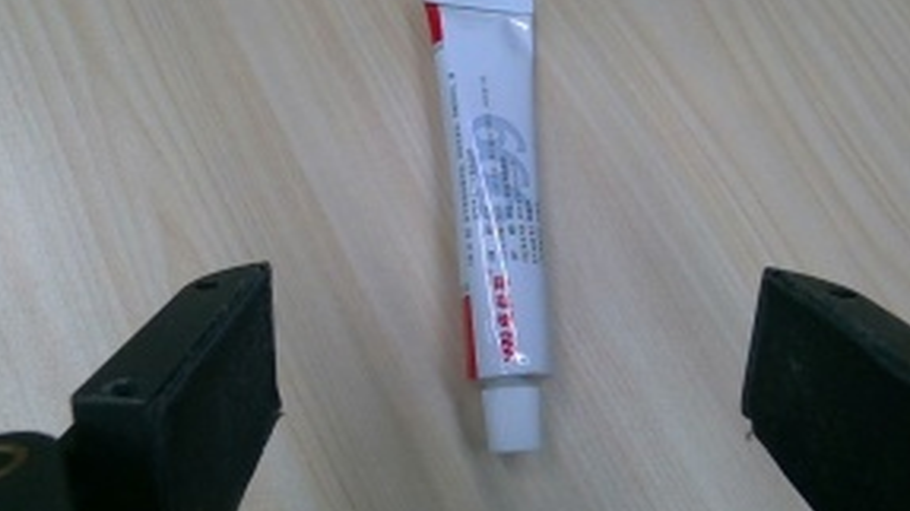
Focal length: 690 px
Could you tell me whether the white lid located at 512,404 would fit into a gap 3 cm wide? yes
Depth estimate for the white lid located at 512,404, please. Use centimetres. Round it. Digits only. 17
